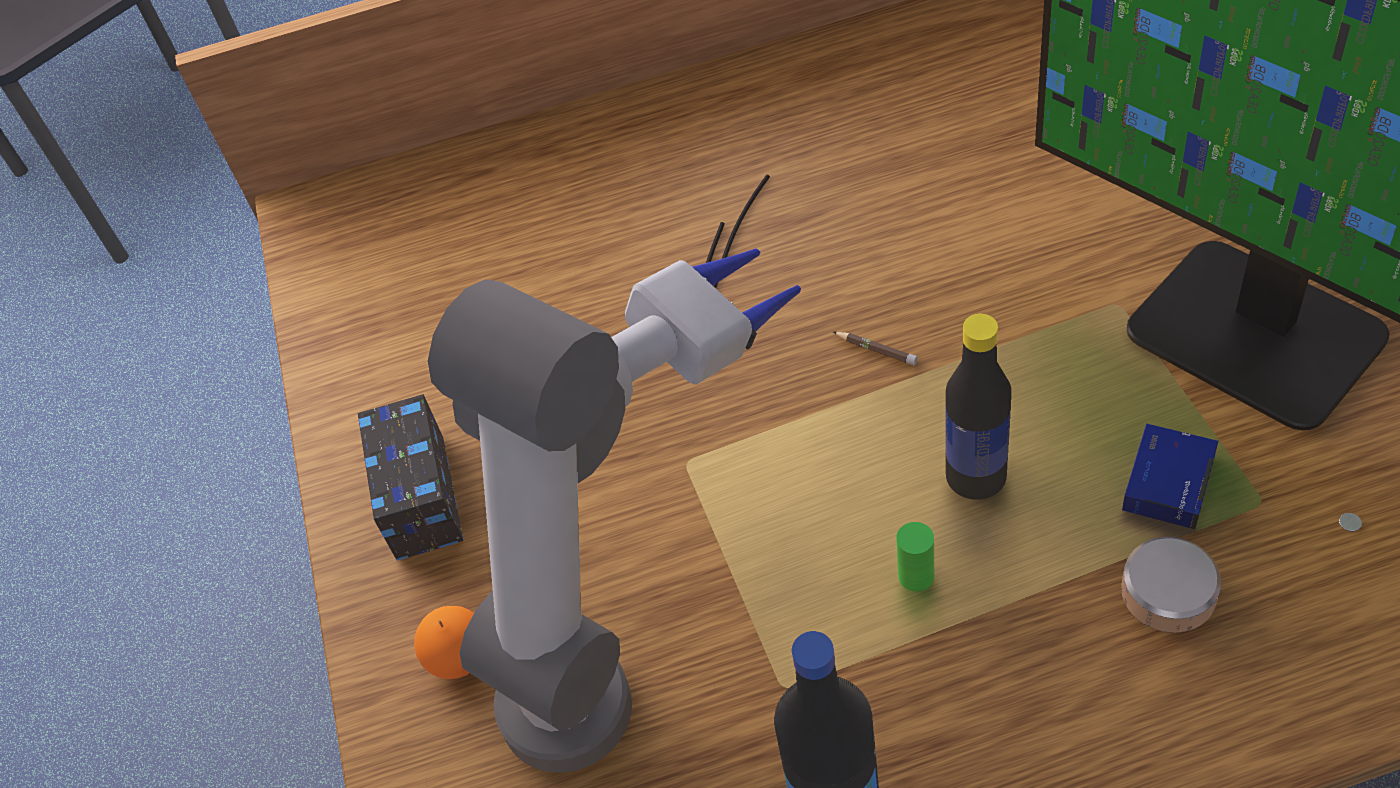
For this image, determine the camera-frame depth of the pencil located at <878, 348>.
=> Somewhere near 5.2 ft.
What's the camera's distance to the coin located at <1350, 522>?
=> Maybe 4.6 ft.
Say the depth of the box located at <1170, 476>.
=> 4.7 ft or so.
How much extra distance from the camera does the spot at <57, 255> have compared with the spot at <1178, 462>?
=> 4.5 ft farther.
